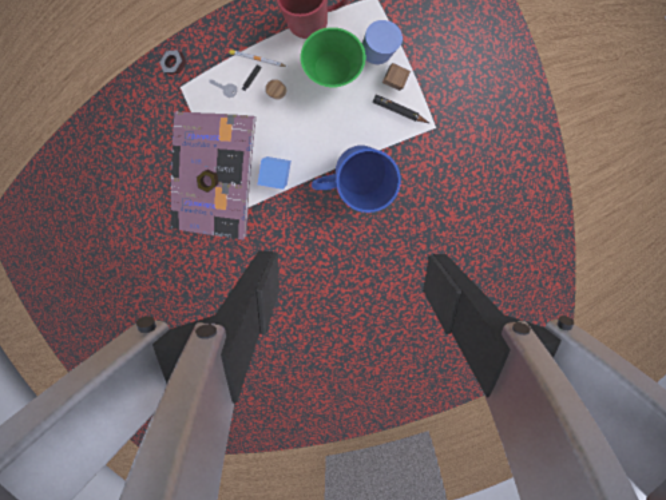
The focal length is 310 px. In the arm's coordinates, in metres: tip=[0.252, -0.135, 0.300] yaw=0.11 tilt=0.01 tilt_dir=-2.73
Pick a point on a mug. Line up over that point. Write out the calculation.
Mug: at (364, 179)
Going straight down, the gripper lands at: (337, 162)
Offset right in the image ≈ 0.045 m
Offset up in the image ≈ -0.026 m
Image right, in the arm's axes = (cos(yaw), sin(yaw)) = (cos(0.11), sin(0.11)) = (0.994, 0.110)
Image up, in the arm's axes = (-sin(yaw), cos(yaw)) = (-0.110, 0.994)
Move = offset right × image right + offset up × image up = 0.045 × (0.994, 0.110) + (-0.026) × (-0.110, 0.994) = (0.048, -0.021) m
Target = tip + move = (0.252, -0.135) + (0.048, -0.021) = (0.300, -0.156) m
Length of the move = √(0.048² + (-0.021)²) = 0.052 m
Already lined up (within 0.02 m)? 0.052 ≥ 0.02, so no
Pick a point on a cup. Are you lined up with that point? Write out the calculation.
Cup: at (332, 56)
Going straight down, the gripper lands at: (337, 162)
Offset right in the image ≈ -0.011 m
Offset up in the image ≈ 0.172 m
Image right, in the arm's axes = (cos(yaw), sin(yaw)) = (cos(0.11), sin(0.11)) = (0.994, 0.110)
Image up, in the arm's axes = (-sin(yaw), cos(yaw)) = (-0.110, 0.994)
Move = offset right × image right + offset up × image up = -0.011 × (0.994, 0.110) + 0.172 × (-0.110, 0.994) = (-0.030, 0.170) m
Target = tip + move = (0.252, -0.135) + (-0.030, 0.170) = (0.222, 0.035) m
Length of the move = √((-0.030)² + 0.170²) = 0.173 m
Lined up (within 0.02 m)? 0.173 ≥ 0.02, so no
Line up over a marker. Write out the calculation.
Marker: at (399, 108)
Going straight down, the gripper lands at: (337, 162)
Offset right in the image ≈ 0.095 m
Offset up in the image ≈ 0.091 m
Image right, in the arm's axes = (cos(yaw), sin(yaw)) = (cos(0.11), sin(0.11)) = (0.994, 0.110)
Image up, in the arm's axes = (-sin(yaw), cos(yaw)) = (-0.110, 0.994)
Move = offset right × image right + offset up × image up = 0.095 × (0.994, 0.110) + 0.091 × (-0.110, 0.994) = (0.084, 0.101) m
Target = tip + move = (0.252, -0.135) + (0.084, 0.101) = (0.336, -0.034) m
Length of the move = √(0.084² + 0.101²) = 0.131 m
Already lined up (within 0.02 m)? 0.131 ≥ 0.02, so no
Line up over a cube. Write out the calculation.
Cube: at (274, 173)
Going straight down, the gripper lands at: (337, 162)
Offset right in the image ≈ -0.094 m
Offset up in the image ≈ -0.014 m
Image right, in the arm's axes = (cos(yaw), sin(yaw)) = (cos(0.11), sin(0.11)) = (0.994, 0.110)
Image up, in the arm's axes = (-sin(yaw), cos(yaw)) = (-0.110, 0.994)
Move = offset right × image right + offset up × image up = -0.094 × (0.994, 0.110) + (-0.014) × (-0.110, 0.994) = (-0.092, -0.024) m
Target = tip + move = (0.252, -0.135) + (-0.092, -0.024) = (0.160, -0.159) m
Length of the move = √((-0.092)² + (-0.024)²) = 0.095 m
Already lined up (within 0.02 m)? 0.095 ≥ 0.02, so no
